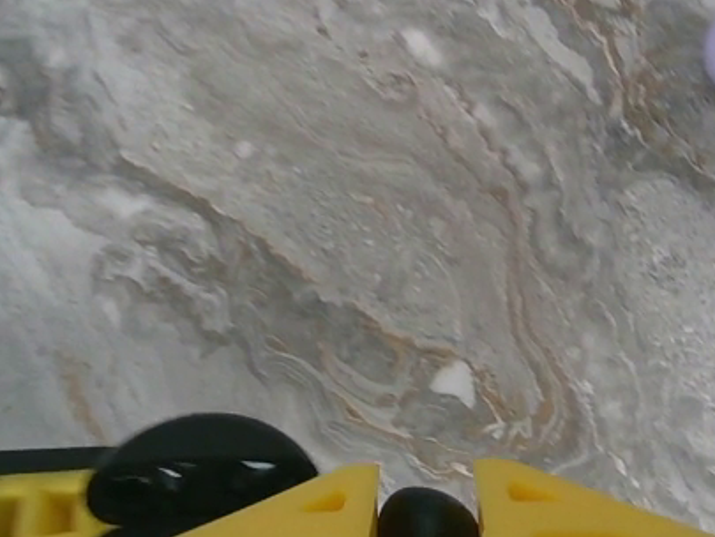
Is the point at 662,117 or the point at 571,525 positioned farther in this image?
the point at 662,117

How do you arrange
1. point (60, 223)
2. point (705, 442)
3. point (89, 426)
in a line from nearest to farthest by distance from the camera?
point (705, 442) → point (89, 426) → point (60, 223)

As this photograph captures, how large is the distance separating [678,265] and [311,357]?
17.5 centimetres

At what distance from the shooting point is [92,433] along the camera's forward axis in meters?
0.378

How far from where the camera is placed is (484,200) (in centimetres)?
32.9

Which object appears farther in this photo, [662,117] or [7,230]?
[7,230]

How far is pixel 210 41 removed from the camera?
42.6 cm

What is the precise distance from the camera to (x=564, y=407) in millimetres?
290

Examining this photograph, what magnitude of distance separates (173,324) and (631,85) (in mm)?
263

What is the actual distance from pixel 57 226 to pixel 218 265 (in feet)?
0.394

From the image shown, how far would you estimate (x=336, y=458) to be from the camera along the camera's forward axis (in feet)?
1.060

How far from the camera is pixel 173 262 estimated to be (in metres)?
0.390

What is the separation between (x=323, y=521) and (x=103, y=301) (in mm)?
353

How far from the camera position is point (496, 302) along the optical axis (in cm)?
31.3

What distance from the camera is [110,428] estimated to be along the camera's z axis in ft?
1.230

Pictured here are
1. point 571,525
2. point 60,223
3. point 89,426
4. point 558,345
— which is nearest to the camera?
point 571,525

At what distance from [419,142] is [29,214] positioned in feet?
0.829

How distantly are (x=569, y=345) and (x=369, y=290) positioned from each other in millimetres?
99

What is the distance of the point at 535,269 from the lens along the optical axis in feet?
1.018

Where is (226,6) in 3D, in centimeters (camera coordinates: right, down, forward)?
(-8.1, -16.3, 42.9)

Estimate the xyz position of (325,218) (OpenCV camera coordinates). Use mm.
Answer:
(-16, -26, 360)

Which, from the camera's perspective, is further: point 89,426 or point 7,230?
point 7,230

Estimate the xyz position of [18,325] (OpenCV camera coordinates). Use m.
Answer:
(-0.196, 0.033, 0.419)
